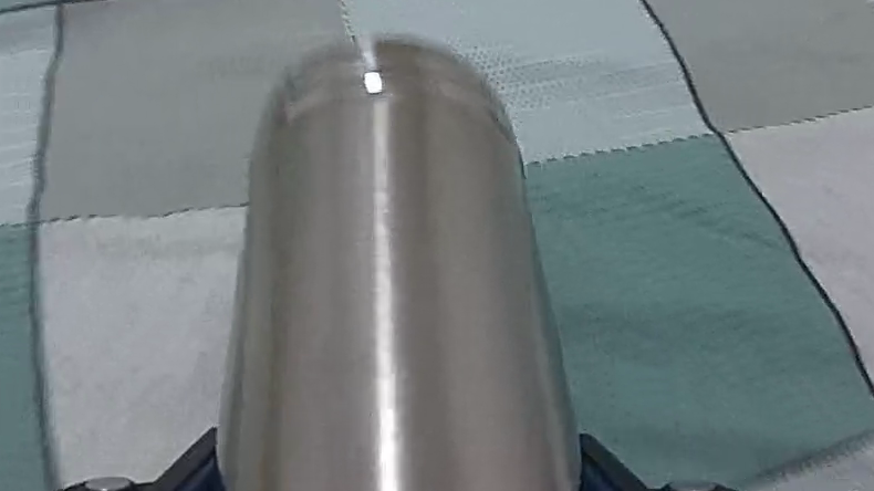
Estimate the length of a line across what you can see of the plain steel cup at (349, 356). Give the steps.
True size ≈ 5.2 cm
Endpoints: (229, 356), (561, 356)
Size in the image = 561 - 229 = 332 px
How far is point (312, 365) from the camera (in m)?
0.117
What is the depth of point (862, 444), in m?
0.178
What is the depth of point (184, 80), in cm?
24.7
